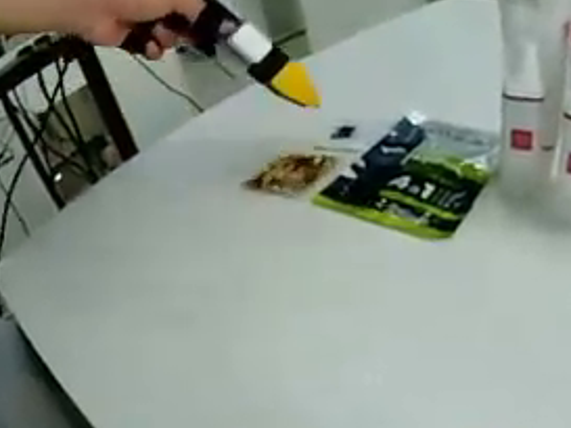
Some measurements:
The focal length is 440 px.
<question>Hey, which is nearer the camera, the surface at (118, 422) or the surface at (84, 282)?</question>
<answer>surface at (118, 422)</answer>
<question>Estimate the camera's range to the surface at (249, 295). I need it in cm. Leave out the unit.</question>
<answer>27</answer>
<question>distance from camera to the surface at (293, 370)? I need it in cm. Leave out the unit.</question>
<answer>22</answer>
